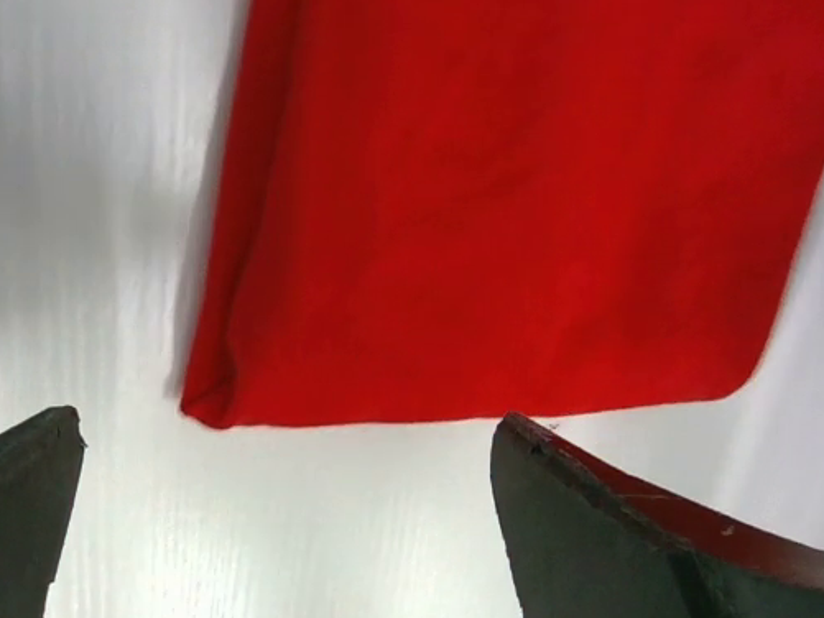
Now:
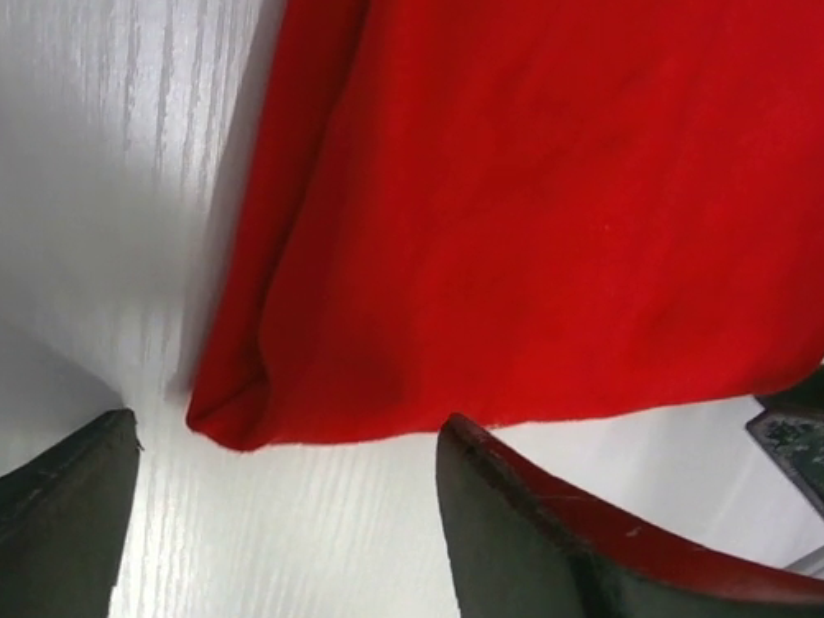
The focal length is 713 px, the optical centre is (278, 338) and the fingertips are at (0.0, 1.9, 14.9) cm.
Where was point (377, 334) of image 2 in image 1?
[323, 334]
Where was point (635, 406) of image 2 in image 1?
[579, 408]
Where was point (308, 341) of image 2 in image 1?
[269, 338]
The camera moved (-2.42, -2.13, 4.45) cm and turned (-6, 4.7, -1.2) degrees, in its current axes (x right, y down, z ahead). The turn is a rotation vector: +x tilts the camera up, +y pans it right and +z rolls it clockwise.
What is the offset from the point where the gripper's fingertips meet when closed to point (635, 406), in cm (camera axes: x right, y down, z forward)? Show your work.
In image 1: (579, 408)
Lens distortion: small
With the camera's turn undone = (579, 408) rotated by (6, -4.7, 1.2) degrees = (510, 338)
Shift in x = 510 - 635 = -125 px
Pixels from centre = 510 - 278 = 232 px
Depth = (focal length × move right - pixels from centre × move ahead) / shift = (713 × (-2.42) - 232 × 4.45) / (-125) = (-1725.46 - 1032.4) / (-125) = -2757.86 / (-125) = 22.1 cm
Right of the camera = (x - centre x) × depth / focal length = (635 - 278) × 22.1 / 713 = 11.1 cm
Down from the camera = (y - centre y) × depth / focal length = (406 - 338) × 22.1 / 713 = 2.1 cm
From the fingertips = (right, down, depth) - fingertips = (11.1, 2.1, 22.1) - (0.0, 1.9, 14.9) = (11.1, 0.2, 7.2) cm
Would the fingertips close on that exact spot? no
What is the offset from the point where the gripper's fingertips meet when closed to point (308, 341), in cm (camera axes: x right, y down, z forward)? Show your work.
In image 1: (269, 338)
Lens distortion: small
With the camera's turn undone = (269, 338) rotated by (6, -4.7, 1.2) degrees = (211, 262)
Shift in x = 211 - 308 = -97 px
Pixels from centre = 211 - 278 = -67 px
Depth = (focal length × move right - pixels from centre × move ahead) / shift = (713 × (-2.42) - (-67) × 4.45) / (-97) = (-1725.46 - (-298.15)) / (-97) = -1427.31 / (-97) = 14.7 cm
Right of the camera = (x - centre x) × depth / focal length = (308 - 278) × 14.7 / 713 = 0.6 cm
Down from the camera = (y - centre y) × depth / focal length = (341 - 338) × 14.7 / 713 = 0.1 cm
From the fingertips = (right, down, depth) - fingertips = (0.6, 0.1, 14.7) - (0.0, 1.9, 14.9) = (0.6, -1.8, -0.2) cm
Would the fingertips close on that exact spot? maybe
